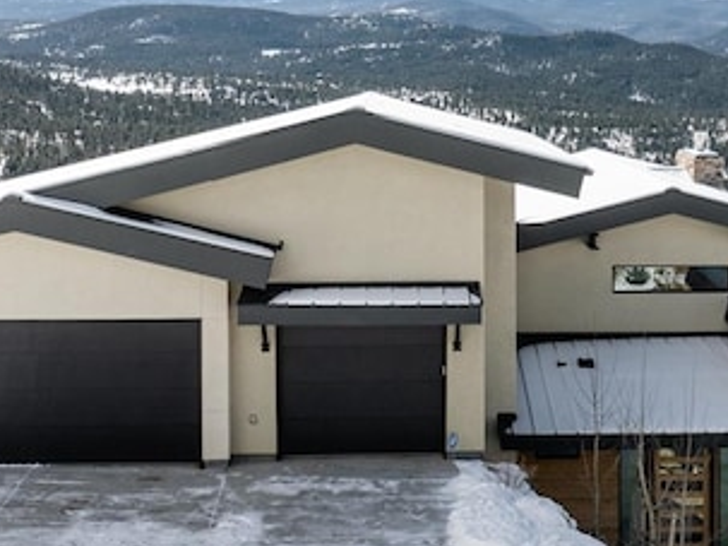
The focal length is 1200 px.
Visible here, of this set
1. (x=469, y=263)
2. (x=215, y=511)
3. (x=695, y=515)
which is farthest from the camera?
(x=695, y=515)

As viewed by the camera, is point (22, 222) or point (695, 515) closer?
point (22, 222)

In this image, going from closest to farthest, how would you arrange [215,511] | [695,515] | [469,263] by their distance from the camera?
1. [215,511]
2. [469,263]
3. [695,515]

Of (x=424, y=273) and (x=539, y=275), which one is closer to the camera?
(x=424, y=273)

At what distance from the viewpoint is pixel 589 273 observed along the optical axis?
19690mm

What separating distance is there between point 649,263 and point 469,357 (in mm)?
6279

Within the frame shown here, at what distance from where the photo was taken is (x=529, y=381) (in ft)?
59.4

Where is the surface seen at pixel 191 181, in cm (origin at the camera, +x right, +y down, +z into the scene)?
(-209, -111, 1456)

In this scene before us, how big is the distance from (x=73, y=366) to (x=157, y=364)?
0.99 metres

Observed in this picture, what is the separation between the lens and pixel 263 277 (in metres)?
13.7

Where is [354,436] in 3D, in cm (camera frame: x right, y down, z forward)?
(-11, 199, 1465)

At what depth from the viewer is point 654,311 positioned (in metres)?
19.7

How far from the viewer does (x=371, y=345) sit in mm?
14652

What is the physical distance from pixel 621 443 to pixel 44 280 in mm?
8262

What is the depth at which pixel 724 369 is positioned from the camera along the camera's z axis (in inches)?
725

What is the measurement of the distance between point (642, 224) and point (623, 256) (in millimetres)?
597

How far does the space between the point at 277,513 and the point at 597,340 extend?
8.67m

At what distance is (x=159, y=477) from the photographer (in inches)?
538

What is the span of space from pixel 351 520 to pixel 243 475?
2.08m

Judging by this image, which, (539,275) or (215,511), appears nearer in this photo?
(215,511)

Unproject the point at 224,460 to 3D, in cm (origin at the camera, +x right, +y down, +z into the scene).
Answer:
(-163, 220, 1415)

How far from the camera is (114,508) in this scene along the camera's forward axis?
12527 mm

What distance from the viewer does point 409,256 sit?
1491cm
